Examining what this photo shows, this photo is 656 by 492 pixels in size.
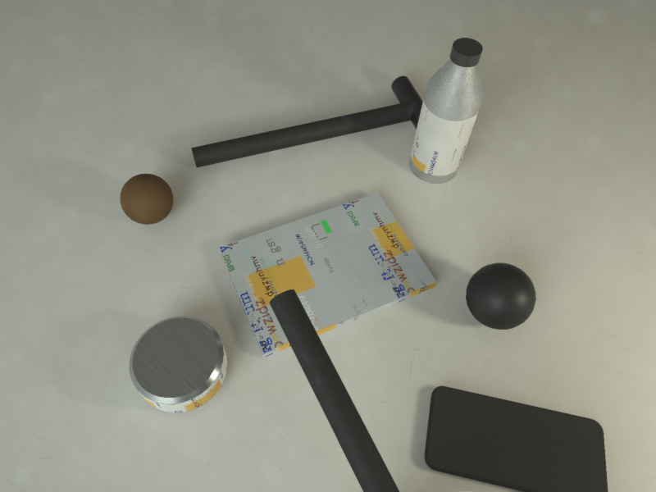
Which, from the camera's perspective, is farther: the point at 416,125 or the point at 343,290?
the point at 416,125

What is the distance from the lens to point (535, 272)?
1.900 ft

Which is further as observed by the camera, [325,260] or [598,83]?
[598,83]

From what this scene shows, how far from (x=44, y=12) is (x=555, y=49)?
0.80 m

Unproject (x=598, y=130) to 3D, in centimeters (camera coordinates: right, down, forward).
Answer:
(36.7, -15.6, 70.9)

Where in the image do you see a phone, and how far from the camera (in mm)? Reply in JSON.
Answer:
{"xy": [513, 444], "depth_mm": 468}

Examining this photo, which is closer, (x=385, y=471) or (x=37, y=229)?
(x=385, y=471)

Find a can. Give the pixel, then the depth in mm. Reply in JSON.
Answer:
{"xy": [178, 364], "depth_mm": 471}

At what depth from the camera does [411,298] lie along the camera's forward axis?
1.825 ft

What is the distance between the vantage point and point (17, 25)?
2.618ft

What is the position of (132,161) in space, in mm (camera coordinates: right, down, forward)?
(-244, -105, 651)

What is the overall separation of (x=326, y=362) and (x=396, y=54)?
1.857ft

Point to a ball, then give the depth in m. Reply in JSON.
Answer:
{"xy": [500, 296], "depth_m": 0.491}

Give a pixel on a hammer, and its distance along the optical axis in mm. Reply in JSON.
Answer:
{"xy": [316, 129], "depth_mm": 660}

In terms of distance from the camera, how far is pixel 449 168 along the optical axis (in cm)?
62.7

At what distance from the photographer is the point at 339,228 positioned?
592 mm

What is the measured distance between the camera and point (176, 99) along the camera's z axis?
0.72m

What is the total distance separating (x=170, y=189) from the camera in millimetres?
581

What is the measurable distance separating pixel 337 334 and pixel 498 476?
0.631 ft

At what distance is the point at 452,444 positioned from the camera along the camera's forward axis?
466 millimetres

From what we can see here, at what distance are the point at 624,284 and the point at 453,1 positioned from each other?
21.81 inches
